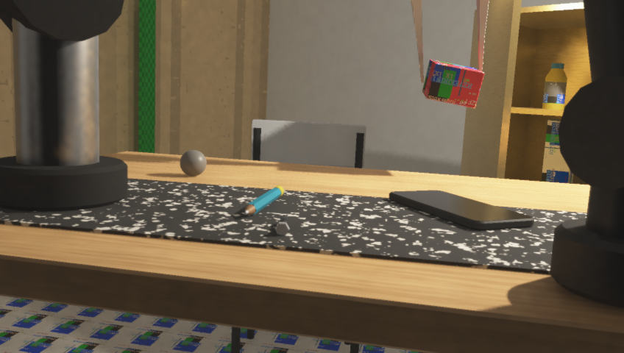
1. What's the distance to the pencil @ <263, 201> from the camera position, in meters? Format: JSON
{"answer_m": 0.513}
2. What's the depth of the phone @ <462, 210> in this frame, in meters? Format: JSON
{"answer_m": 0.512}
3. I want the depth gap: how far behind pixel <145, 250> is the box @ <452, 83>, in meters? Format: JSON
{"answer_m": 0.390}
4. what's the real distance the phone @ <462, 210> to the box @ <452, 83>
Report lengths in meters. Format: JSON
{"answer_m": 0.307}
5. I want the depth gap: how far behind pixel <566, 153> is the ball @ <193, 162>, in meters? Format: JSON
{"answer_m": 0.358}
6. Is pixel <40, 95> located more distant from the camera compared to pixel <588, 295>? Format: JSON
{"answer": true}
7. If I'm looking through this camera, how far away is pixel <107, 159>, in meters? Format: JSON
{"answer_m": 0.544}
